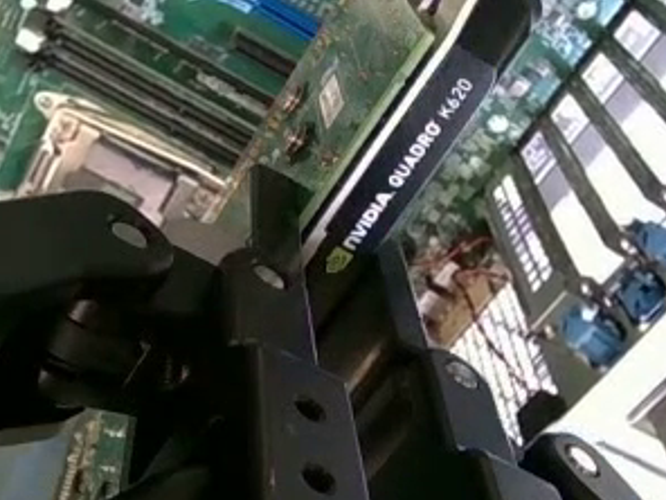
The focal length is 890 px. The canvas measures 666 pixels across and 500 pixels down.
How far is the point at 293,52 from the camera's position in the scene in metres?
0.376

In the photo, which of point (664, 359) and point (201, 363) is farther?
point (664, 359)

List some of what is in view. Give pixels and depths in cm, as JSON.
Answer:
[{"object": "gpu", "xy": [403, 106], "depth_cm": 13.3}]

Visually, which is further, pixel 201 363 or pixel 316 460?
pixel 201 363

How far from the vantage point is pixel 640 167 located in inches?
12.19

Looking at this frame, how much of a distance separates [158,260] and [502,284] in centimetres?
30.2

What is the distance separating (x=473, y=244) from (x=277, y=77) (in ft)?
0.380

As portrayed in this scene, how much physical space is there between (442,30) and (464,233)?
29.1cm

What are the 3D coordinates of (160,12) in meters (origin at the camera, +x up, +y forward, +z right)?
(0.098, 0.367, -0.071)

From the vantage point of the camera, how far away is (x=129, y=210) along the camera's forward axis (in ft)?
0.368

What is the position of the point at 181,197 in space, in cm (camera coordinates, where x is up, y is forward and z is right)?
(2.4, 40.5, -7.0)

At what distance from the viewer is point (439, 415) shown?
0.365ft

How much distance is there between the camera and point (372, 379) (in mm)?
129

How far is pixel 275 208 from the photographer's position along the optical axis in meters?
0.141

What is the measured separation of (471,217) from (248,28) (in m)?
0.135

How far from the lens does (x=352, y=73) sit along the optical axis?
0.156 meters

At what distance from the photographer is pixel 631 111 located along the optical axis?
334 mm

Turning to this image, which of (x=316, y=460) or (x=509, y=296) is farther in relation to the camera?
(x=509, y=296)
